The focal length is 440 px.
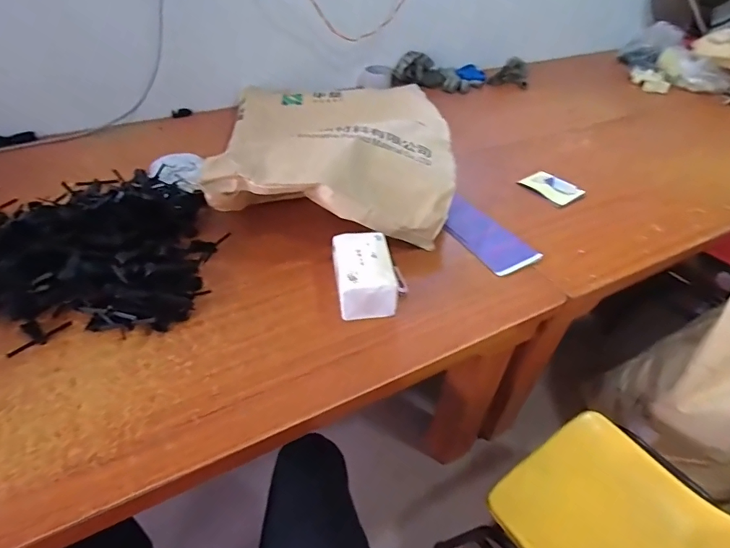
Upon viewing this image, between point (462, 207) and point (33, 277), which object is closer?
point (33, 277)

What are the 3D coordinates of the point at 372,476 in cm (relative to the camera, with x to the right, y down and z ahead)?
(1.8, 49.1, 106.2)

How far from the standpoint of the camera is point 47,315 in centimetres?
65.7

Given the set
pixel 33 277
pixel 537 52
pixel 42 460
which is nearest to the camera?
pixel 42 460

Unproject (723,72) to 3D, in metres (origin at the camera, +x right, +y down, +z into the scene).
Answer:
(1.164, -0.654, 1.425)

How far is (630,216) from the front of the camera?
931mm

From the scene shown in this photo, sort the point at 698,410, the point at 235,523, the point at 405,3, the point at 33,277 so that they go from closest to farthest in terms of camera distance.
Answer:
the point at 33,277 → the point at 698,410 → the point at 235,523 → the point at 405,3

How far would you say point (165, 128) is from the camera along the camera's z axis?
3.680ft

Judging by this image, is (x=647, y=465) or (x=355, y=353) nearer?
(x=355, y=353)

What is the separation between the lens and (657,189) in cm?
100.5

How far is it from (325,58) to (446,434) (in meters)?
1.097

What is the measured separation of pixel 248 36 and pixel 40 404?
3.338ft

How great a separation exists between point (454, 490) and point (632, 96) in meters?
1.334

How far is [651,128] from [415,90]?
711 millimetres

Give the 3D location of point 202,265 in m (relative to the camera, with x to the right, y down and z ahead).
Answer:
(-0.279, -0.014, 0.751)

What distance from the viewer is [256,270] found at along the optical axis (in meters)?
0.768

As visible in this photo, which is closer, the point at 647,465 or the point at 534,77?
the point at 647,465

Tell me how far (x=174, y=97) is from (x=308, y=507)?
107.5 centimetres

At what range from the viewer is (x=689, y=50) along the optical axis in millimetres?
1447

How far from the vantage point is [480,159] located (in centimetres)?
105.6

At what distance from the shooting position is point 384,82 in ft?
4.335

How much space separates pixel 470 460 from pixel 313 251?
69.9 centimetres

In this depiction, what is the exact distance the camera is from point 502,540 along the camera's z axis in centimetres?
75.4
